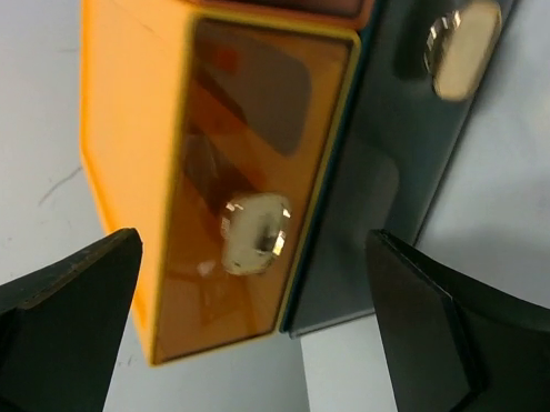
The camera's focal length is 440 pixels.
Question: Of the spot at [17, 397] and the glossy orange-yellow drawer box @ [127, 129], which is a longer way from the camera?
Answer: glossy orange-yellow drawer box @ [127, 129]

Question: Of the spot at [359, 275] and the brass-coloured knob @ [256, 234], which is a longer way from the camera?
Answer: spot at [359, 275]

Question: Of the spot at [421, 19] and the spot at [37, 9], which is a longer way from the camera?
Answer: spot at [37, 9]

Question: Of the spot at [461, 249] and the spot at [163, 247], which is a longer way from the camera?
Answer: spot at [461, 249]

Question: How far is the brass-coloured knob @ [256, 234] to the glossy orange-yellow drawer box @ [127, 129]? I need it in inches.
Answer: 3.9

